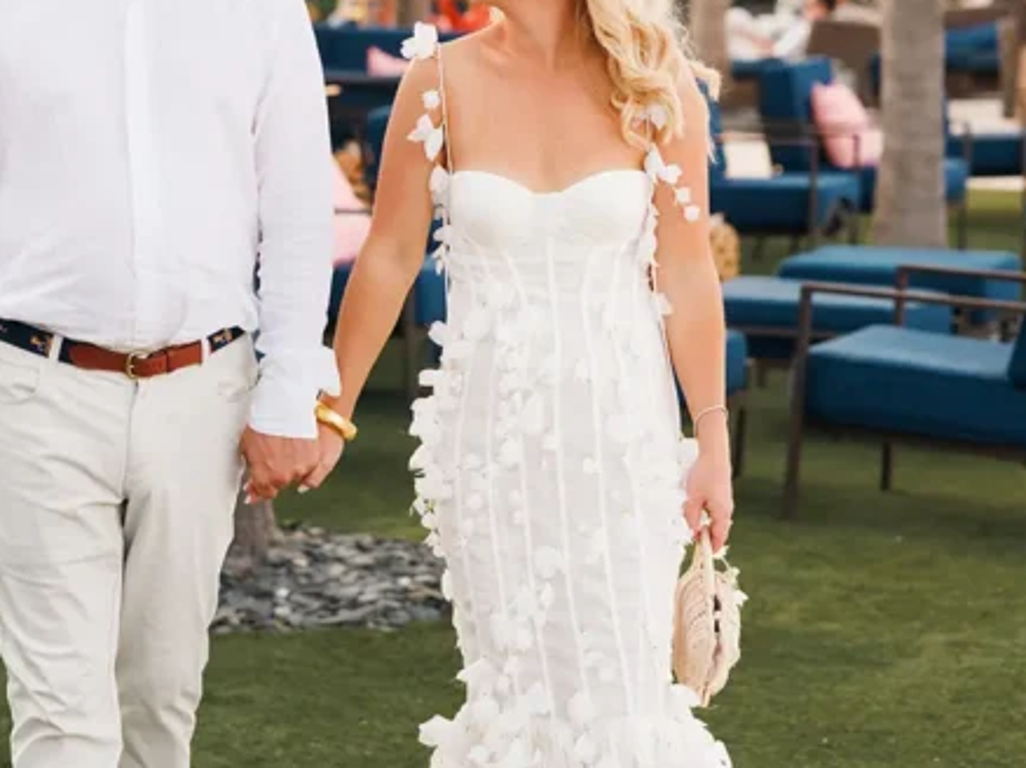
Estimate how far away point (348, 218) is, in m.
9.766
